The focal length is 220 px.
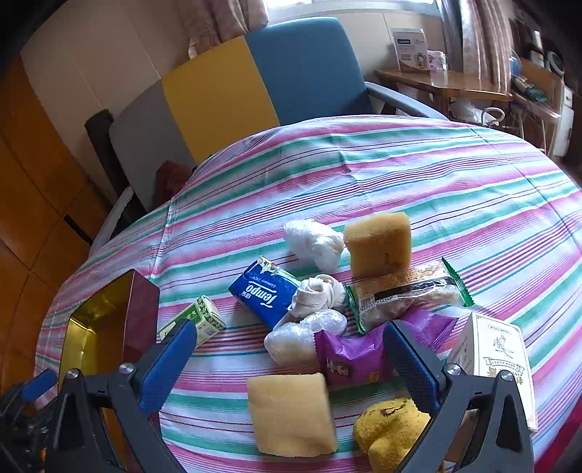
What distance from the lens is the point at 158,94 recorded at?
61.0 centimetres

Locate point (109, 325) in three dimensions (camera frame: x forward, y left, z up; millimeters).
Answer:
(287, 322, -128)

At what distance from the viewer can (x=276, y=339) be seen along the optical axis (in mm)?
166

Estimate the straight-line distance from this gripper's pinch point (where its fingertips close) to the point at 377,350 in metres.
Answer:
0.066

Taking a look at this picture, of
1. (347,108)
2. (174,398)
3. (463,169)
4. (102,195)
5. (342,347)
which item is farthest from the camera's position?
(102,195)

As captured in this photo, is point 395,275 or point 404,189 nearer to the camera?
point 395,275

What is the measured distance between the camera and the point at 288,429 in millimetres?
118

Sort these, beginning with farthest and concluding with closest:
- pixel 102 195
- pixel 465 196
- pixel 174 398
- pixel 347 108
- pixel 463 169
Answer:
pixel 102 195, pixel 347 108, pixel 463 169, pixel 465 196, pixel 174 398

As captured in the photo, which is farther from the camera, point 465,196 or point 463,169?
point 463,169

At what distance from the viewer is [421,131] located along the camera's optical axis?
0.324 meters

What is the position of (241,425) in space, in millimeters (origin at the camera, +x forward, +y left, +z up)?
(155, 43, -154)

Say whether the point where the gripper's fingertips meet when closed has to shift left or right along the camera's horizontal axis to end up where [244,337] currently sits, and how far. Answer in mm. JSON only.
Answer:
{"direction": "left", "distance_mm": 46}

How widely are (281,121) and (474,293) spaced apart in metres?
0.810

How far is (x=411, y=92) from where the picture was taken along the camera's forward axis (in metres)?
0.816

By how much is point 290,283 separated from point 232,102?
781 mm

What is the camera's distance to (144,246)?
0.384m

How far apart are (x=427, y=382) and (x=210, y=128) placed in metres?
0.928

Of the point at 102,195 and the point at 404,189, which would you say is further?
the point at 102,195

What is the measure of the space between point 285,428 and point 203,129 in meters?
0.921

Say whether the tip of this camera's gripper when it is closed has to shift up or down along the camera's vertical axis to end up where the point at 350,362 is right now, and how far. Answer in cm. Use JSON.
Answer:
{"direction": "down", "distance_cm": 3.7}

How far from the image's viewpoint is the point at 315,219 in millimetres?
283

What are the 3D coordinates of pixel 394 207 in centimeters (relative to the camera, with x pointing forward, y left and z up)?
(25.6, -13.2, 5.8)

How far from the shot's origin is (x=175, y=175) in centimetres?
76.0

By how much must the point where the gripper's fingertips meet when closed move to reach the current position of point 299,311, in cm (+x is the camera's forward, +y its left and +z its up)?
(4.9, -0.7, -1.0)

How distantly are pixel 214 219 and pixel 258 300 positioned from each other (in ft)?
0.664

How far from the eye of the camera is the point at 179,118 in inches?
27.00

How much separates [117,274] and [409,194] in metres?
0.550
